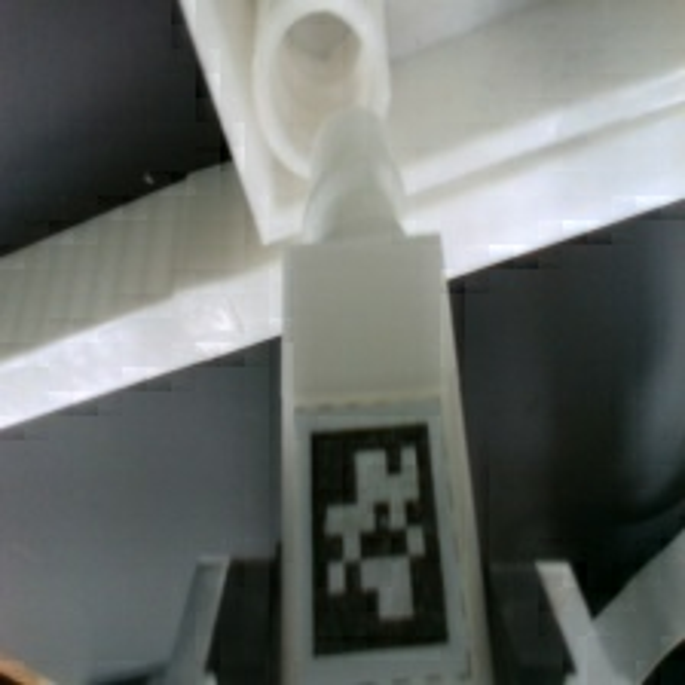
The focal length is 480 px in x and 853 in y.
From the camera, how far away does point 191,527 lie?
309mm

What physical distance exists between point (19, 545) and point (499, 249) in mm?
325

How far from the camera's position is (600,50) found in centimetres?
12.9

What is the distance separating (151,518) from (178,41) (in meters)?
0.206

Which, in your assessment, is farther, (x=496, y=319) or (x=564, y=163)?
(x=496, y=319)

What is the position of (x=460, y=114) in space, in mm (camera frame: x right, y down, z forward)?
(31, -34, 133)

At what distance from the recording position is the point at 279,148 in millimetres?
126

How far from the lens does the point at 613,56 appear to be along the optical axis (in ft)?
0.419

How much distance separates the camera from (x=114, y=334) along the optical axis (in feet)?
0.533

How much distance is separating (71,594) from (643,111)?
0.392 metres

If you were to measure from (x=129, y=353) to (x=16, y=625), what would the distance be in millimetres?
317

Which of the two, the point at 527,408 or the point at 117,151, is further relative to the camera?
the point at 527,408

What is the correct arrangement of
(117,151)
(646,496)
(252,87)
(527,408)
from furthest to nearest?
(646,496)
(527,408)
(117,151)
(252,87)

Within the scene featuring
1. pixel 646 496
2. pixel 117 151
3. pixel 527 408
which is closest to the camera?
pixel 117 151

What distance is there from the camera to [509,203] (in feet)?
0.457

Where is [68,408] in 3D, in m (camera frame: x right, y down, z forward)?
(-0.139, 0.020, 0.241)

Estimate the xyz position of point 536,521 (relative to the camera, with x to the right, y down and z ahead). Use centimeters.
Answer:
(12.6, 6.9, 32.2)

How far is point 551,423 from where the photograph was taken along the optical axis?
0.264 metres

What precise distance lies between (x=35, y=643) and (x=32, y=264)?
0.317 meters

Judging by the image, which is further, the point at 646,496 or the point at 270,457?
the point at 646,496

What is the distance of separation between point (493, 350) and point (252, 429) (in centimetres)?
12.5

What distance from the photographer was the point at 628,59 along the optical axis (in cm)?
12.7

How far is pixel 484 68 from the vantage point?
137 millimetres
